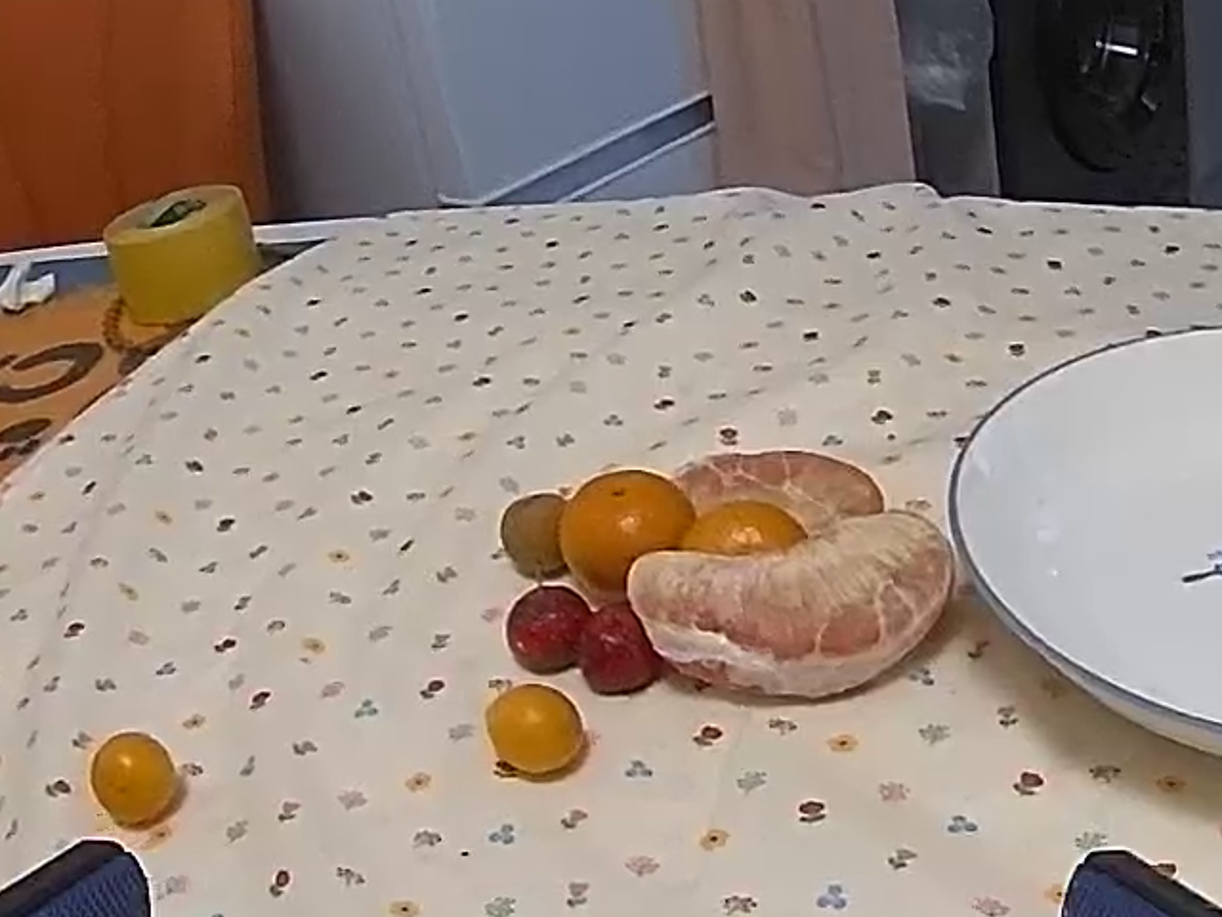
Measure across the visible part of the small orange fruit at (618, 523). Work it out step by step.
Actual span ≈ 4.0 cm
Opposite edges: (568, 565), (669, 481)
Span in the image = √((669 − 568)² + (565 − 481)²) = 131 px
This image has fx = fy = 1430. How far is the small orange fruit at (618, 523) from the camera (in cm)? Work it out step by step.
Depth = focal length × actual span / span in the image = 1430 × 4.0 / 131 = 43.7 cm
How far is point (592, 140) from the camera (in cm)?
132.5
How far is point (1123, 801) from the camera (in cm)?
33.3
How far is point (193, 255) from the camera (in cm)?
71.8
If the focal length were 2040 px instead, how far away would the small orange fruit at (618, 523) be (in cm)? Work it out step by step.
Depth = focal length × actual span / span in the image = 2040 × 4.0 / 131 = 62.3 cm
